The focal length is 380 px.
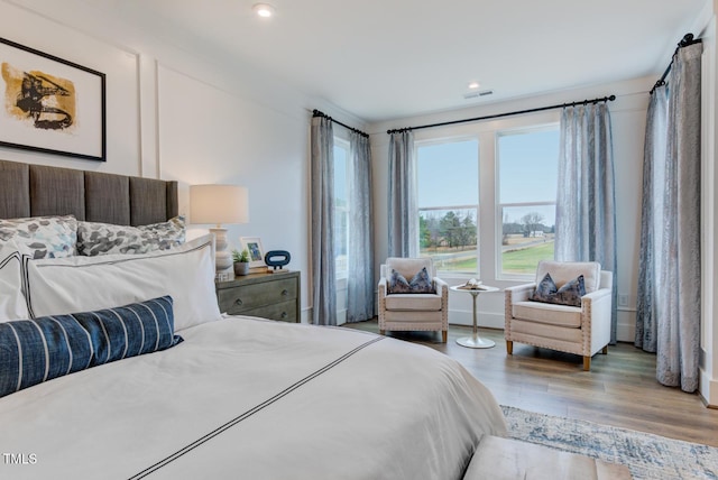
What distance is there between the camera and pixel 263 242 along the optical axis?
3.67 m

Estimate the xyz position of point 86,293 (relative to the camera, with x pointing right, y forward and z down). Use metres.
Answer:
(-0.95, 1.35, 0.19)

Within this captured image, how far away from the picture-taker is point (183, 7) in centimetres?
255

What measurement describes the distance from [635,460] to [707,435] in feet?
1.99

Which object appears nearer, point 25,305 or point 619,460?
point 25,305

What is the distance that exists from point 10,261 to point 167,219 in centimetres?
143

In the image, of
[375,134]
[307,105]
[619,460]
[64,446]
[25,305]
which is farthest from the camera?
[375,134]

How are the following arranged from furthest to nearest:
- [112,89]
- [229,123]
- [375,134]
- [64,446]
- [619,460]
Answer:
[375,134], [229,123], [112,89], [619,460], [64,446]

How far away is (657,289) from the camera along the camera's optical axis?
3430 mm

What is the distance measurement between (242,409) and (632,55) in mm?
4195

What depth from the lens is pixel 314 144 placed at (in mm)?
4305

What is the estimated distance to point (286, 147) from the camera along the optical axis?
400 cm

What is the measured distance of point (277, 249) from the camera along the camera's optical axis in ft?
12.6

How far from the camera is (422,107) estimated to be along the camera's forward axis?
4.75m

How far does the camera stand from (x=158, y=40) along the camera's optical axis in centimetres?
271

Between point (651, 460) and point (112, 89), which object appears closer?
point (651, 460)

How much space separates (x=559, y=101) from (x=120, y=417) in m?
4.82

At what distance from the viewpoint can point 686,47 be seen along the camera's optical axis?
2.72m

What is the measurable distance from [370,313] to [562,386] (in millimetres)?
2696

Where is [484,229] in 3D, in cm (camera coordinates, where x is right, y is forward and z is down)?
(156, 480, -13)

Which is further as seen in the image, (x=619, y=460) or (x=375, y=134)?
(x=375, y=134)

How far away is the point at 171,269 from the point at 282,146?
8.31ft

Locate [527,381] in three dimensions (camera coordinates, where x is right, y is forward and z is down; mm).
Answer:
(1296, 2953, 1089)
